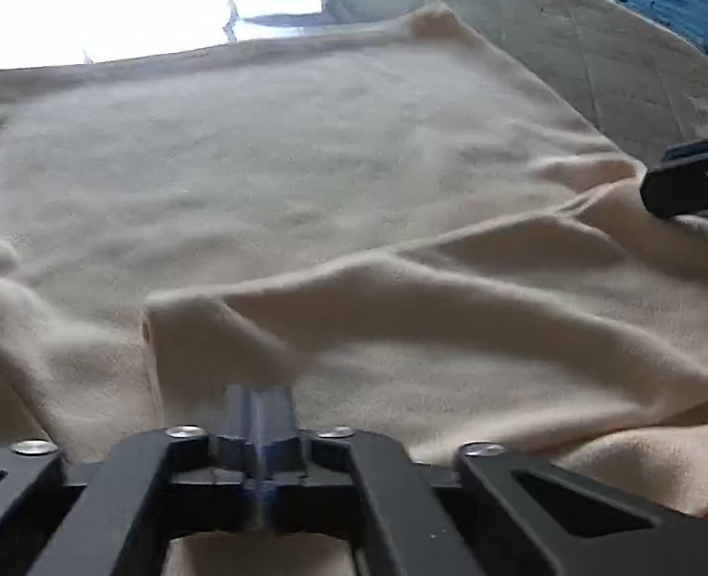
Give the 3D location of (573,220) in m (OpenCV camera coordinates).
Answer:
(0.082, -0.024, 0.246)

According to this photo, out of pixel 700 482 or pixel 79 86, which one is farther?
pixel 79 86

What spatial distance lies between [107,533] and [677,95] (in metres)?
0.41

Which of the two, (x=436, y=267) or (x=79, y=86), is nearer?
(x=436, y=267)

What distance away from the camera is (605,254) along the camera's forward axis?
24.2 centimetres

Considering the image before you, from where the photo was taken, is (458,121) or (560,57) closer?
(458,121)

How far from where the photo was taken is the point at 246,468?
0.373 feet

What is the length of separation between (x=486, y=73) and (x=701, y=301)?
0.613 ft

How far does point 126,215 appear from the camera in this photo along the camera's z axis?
0.24m

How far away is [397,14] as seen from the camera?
0.42 metres

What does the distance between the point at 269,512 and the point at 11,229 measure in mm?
177

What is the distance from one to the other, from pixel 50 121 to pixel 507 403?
234 mm

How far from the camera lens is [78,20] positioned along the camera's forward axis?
38.2cm

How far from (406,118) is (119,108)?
135 millimetres

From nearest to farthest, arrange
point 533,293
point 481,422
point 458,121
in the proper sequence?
point 481,422, point 533,293, point 458,121

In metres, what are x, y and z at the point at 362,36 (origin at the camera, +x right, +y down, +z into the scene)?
(0.007, -0.144, 0.378)

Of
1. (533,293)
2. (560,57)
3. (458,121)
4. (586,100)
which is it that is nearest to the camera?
(533,293)

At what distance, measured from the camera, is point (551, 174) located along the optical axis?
286mm

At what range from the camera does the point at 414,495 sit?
88mm

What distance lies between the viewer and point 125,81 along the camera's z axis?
321mm

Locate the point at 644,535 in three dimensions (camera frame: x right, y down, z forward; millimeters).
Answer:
(35, 29, 72)

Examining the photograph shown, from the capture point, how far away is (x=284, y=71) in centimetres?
34.0

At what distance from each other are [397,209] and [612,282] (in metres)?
0.09
